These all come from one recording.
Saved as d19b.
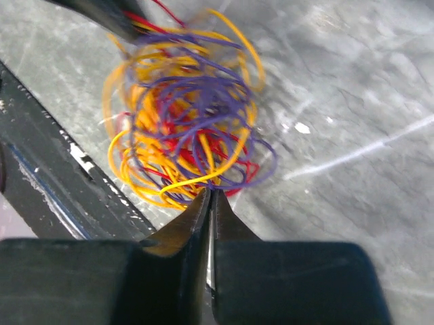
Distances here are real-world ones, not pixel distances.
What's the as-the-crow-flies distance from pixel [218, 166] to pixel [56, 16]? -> Straight line: 19.1 cm.
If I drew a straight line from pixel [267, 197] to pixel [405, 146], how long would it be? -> ~8.1 cm
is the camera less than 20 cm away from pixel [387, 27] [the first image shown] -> yes
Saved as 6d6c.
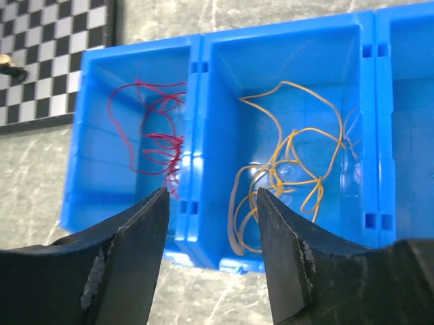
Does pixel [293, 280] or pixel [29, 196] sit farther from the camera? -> It's pixel [29, 196].
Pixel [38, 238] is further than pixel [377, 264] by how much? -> Pixel [38, 238] sits 39.9 cm further back.
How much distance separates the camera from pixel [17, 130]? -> Its depth is about 47.6 cm.
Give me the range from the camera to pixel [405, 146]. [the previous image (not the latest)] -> It's roughly 13.8 cm from the lens.
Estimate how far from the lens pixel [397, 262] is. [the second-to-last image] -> Close to 14.9 cm.
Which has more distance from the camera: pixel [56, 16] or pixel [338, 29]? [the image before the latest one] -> I think pixel [56, 16].
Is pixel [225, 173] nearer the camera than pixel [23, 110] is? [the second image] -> yes
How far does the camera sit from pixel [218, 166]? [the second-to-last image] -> Looks like 14.9 cm.
